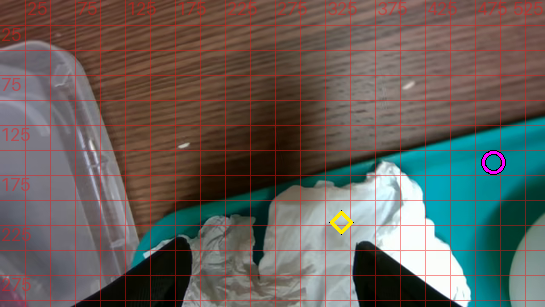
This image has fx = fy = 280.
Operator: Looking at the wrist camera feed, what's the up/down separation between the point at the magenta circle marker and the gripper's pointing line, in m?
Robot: up by 0.011
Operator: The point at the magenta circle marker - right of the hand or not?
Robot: Yes.
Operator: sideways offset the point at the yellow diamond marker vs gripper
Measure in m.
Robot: right by 0.031
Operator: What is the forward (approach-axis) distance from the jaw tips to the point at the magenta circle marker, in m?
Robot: 0.045
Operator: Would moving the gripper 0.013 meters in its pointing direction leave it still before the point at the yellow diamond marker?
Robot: Yes.
